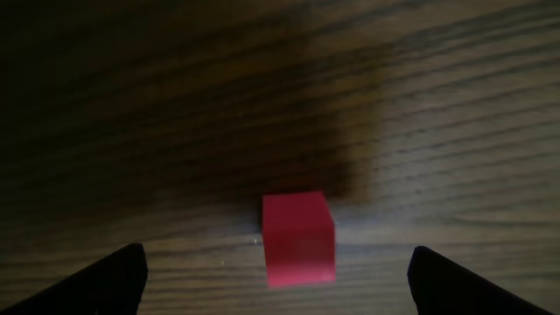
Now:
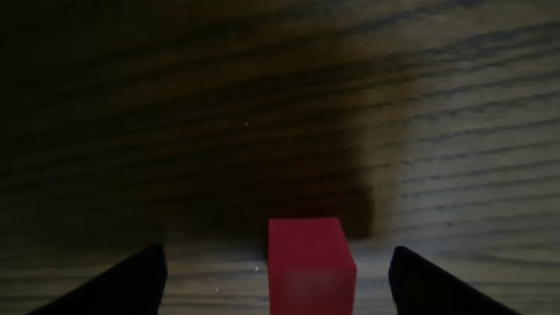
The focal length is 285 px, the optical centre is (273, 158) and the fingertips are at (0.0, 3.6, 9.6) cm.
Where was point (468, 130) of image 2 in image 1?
[424, 110]
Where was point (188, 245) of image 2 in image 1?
[194, 222]
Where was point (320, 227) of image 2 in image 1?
[307, 201]
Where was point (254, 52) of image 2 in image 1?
[241, 55]
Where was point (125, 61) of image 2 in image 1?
[134, 68]
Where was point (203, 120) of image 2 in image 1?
[203, 113]
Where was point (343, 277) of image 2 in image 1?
[325, 238]
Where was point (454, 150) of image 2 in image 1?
[415, 126]
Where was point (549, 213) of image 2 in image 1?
[503, 178]
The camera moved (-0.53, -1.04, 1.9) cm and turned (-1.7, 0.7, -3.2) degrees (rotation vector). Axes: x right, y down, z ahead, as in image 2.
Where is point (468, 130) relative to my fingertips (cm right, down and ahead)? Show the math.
Match in image 1: (424, 110)
Lens distortion: small
Without the rotation = (424, 110) rotated by (1.7, -0.7, 3.2) degrees = (423, 110)
Disparity in x = 423 - 468 = -45 px
Pixels from centre = 423 - 273 = 150 px
Depth = (focal length * move right - pixels from centre * move ahead) / disparity = (285 * (-0.53) - 150 * 1.9) / (-45) = (-151.05 - 285) / (-45) = -436.05 / (-45) = 9.7 cm
Right of the camera = (x - centre x) * depth / focal length = (468 - 273) * 9.7 / 285 = 6.6 cm
Down from the camera = (y - centre y) * depth / focal length = (130 - 158) * 9.7 / 285 = -1.0 cm
From the fingertips = (right, down, depth) - fingertips = (6.6, -1.0, 9.7) - (0.0, 3.6, 9.6) = (6.6, -4.6, 0.1) cm
Would the fingertips close on that exact spot? no
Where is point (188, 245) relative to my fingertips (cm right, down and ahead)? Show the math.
Match in image 1: (194, 222)
Lens distortion: small
Without the rotation = (194, 222) rotated by (1.7, -0.7, 3.2) degrees = (188, 209)
Disparity in y = 209 - 245 = -36 px
Pixels from centre = 209 - 158 = 51 px
Depth = (focal length * move down - pixels from centre * move ahead) / disparity = (285 * (-1.04) - 51 * 1.9) / (-36) = (-296.4 - 96.9) / (-36) = -393.3 / (-36) = 10.9 cm
Right of the camera = (x - centre x) * depth / focal length = (188 - 273) * 10.9 / 285 = -3.3 cm
Down from the camera = (y - centre y) * depth / focal length = (245 - 158) * 10.9 / 285 = 3.3 cm
From the fingertips = (right, down, depth) - fingertips = (-3.3, 3.3, 10.9) - (0.0, 3.6, 9.6) = (-3.3, -0.3, 1.3) cm
Would the fingertips close on that exact spot? maybe
